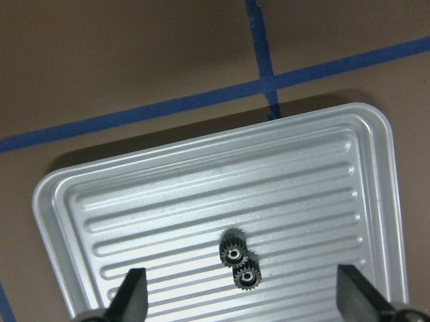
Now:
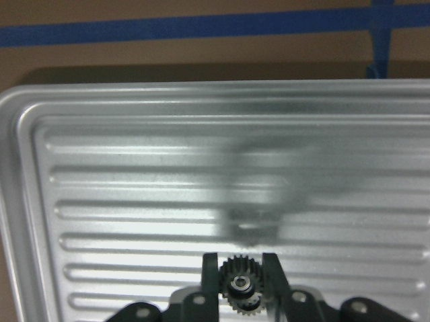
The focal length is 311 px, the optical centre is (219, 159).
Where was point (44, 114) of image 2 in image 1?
[72, 185]
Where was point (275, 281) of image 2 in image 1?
on the gripper
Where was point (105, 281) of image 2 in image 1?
hidden
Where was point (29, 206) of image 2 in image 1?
[73, 253]
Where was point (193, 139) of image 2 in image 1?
[183, 177]
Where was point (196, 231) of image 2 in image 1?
[199, 241]
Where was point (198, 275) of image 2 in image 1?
[208, 271]
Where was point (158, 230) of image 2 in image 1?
[172, 246]
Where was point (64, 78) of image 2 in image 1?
[83, 156]
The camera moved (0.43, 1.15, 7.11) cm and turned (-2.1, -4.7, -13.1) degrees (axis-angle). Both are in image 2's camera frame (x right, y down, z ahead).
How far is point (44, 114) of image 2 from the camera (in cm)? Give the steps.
Same point in image 1: (72, 185)
Lens distortion: small
With the camera's turn undone = (72, 185) rotated by (2.1, 4.7, 13.1) degrees = (101, 143)
Shift in x = 101 − 44 = 57 px
Pixels from centre = 101 − 219 = -118 px
Depth = (focal length × move right − pixels from centre × move ahead) / shift = (311 × 0.43 − (-118) × 7.11) / 57 = (133.73 − (-838.98)) / 57 = 972.71 / 57 = 17.1 cm
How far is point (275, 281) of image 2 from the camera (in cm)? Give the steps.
Same point in image 1: it moves with the camera, so can't triangulate
Estimated depth ≈ 12.9 cm
